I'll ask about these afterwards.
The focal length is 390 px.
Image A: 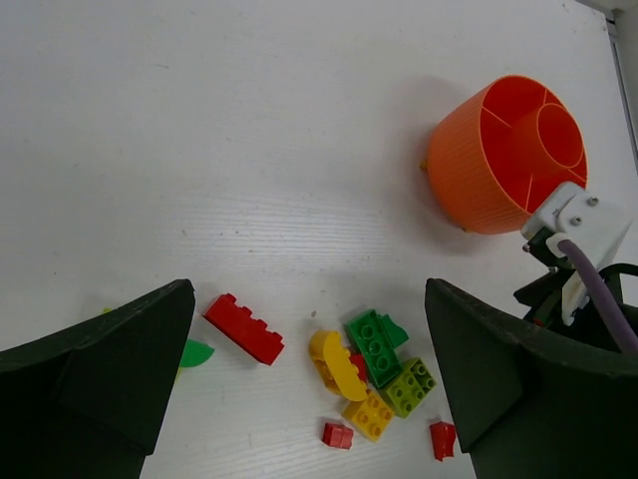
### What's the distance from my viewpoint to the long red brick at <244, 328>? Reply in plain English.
It's roughly 29.4 cm from the lens.

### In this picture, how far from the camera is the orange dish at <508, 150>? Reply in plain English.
Looks like 36.3 cm.

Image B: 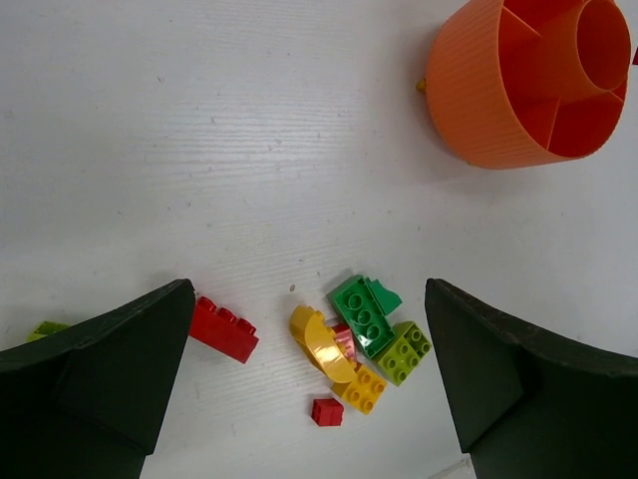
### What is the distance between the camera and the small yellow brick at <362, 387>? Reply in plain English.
Around 31.0 cm.

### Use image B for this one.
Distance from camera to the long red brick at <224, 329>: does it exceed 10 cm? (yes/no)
yes

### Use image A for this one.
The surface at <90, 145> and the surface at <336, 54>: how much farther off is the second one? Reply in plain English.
The gap is 11.3 cm.

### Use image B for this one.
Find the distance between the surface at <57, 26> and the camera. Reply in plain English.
23.2 cm or so.

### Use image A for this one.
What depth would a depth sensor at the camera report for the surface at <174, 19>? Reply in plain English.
It's about 34.7 cm away.

